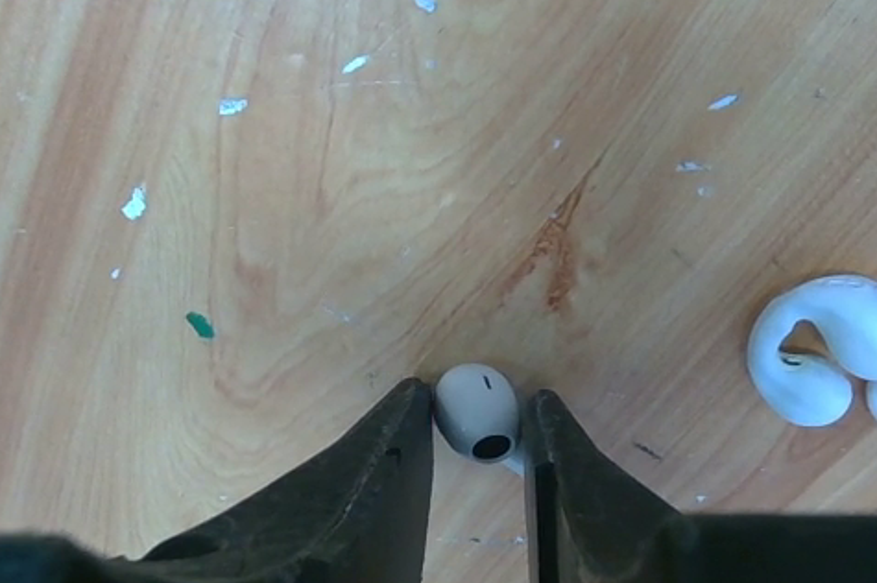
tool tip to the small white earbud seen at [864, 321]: 7 centimeters
